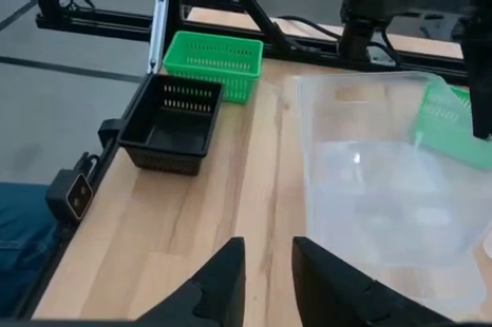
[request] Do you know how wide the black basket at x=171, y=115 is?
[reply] 0.126 m.
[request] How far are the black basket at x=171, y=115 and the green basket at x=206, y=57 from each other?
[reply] 0.143 m.
